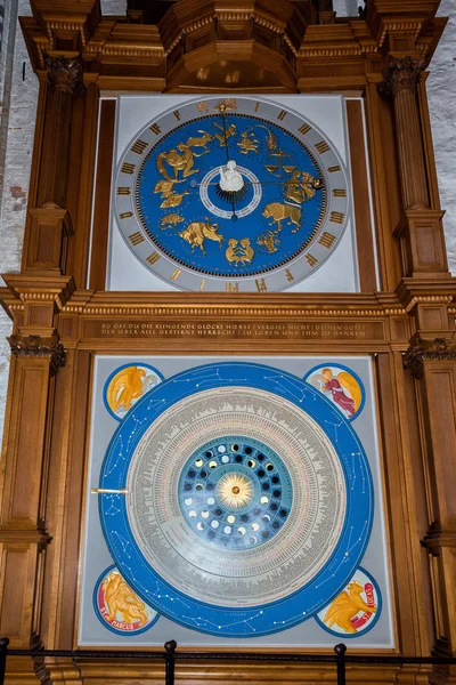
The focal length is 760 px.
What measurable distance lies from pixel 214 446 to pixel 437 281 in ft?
7.37

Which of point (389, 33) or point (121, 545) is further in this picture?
point (389, 33)

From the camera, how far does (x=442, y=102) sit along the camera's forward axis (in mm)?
7980

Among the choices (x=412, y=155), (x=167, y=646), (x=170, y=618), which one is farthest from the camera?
(x=412, y=155)

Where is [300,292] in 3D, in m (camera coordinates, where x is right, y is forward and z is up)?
(0.62, 6.55, 0.43)

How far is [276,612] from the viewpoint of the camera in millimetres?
5723

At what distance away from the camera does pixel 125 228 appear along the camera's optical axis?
22.7 ft

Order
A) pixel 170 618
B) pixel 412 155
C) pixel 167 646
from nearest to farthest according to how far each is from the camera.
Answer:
pixel 167 646 → pixel 170 618 → pixel 412 155

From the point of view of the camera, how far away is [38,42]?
723 centimetres

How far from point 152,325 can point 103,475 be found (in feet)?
4.37

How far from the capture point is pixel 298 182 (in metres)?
7.13

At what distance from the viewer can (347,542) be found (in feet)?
19.4

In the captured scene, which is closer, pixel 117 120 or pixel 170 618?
pixel 170 618

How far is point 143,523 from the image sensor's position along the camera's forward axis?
233 inches

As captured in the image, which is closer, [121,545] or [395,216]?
[121,545]

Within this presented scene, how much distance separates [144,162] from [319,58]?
205 cm

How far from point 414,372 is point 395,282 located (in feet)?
2.86

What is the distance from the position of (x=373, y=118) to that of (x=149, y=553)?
14.7ft

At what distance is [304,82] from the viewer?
24.4ft

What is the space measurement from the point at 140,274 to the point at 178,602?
9.11 feet

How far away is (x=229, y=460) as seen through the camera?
6117 millimetres

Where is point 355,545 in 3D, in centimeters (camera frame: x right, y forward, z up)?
(98, 589, -157)

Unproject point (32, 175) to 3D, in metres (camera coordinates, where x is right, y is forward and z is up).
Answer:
(-1.75, 6.82, 1.50)
